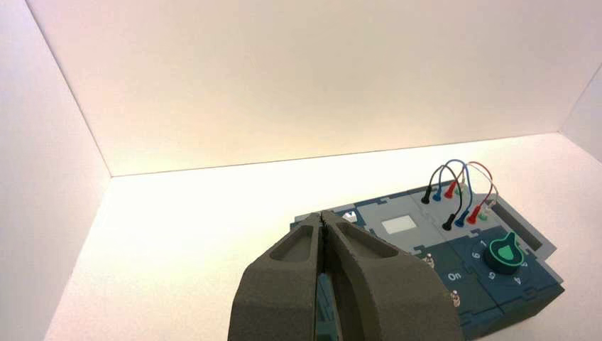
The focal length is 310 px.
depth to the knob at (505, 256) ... 39.9cm
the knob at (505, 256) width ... 4.8cm
